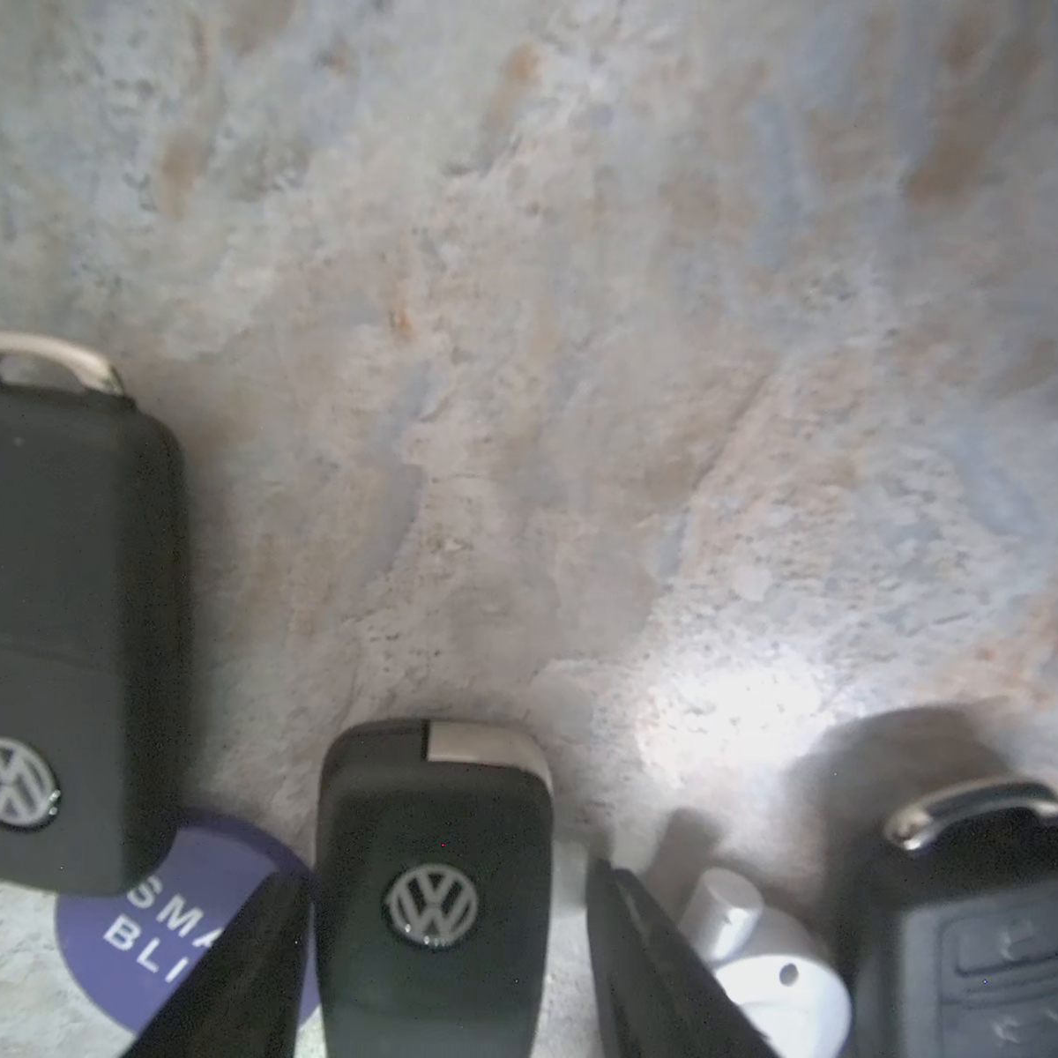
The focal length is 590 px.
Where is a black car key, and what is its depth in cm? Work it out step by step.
Position in the image: (39, 545)
Endpoints: (34, 335), (47, 889)
Span in the image = sqrt((47 - 34)^2 + (889 - 335)^2) = 554 px
Physical span: about 6.6 cm
Depth = focal length * physical span / span in the image = 590 * 6.6 / 554 = 7.0 cm
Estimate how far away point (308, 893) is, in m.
0.091
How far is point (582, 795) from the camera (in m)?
0.090
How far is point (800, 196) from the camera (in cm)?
6.8
